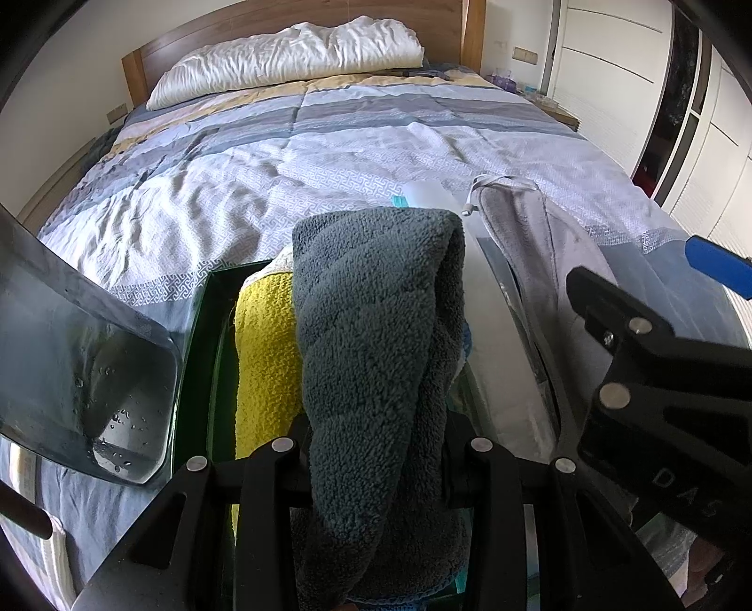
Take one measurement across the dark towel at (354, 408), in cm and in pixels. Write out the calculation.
Actual span: about 4.2 cm
Endpoints: (304, 408), (447, 408)
Span in pixels = 447 - 304 = 143 px
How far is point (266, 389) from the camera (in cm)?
11.3
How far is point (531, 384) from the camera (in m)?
0.14
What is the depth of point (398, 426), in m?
0.07
